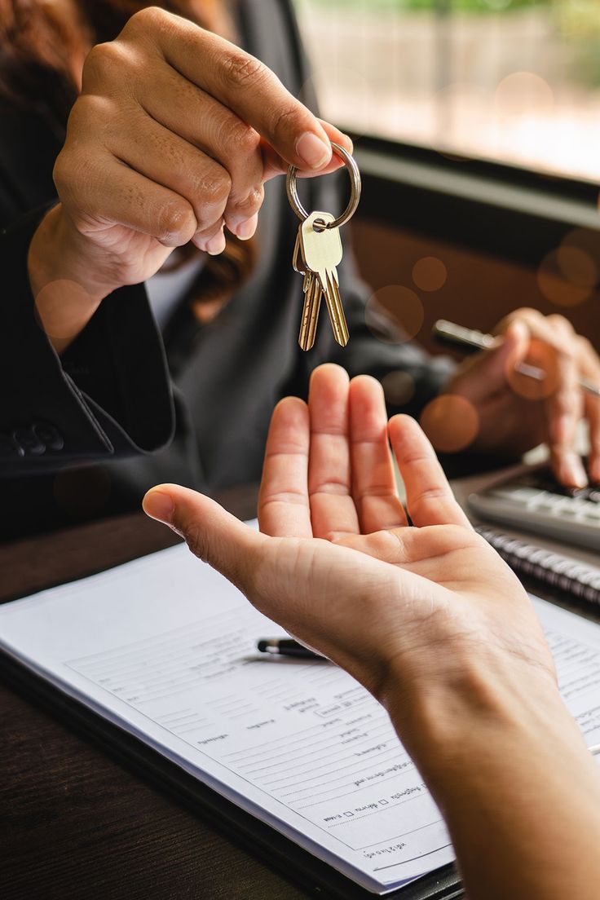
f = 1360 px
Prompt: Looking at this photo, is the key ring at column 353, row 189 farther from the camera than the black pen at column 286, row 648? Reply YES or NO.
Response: NO

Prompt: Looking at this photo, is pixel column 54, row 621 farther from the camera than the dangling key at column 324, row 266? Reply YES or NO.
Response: YES

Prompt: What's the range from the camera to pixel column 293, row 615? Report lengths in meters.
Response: around 0.513 m

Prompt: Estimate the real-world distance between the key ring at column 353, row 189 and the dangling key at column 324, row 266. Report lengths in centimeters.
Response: around 4.1 cm

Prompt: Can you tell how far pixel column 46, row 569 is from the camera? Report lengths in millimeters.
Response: around 726 mm

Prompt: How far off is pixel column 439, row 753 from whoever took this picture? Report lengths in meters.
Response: around 0.471 m

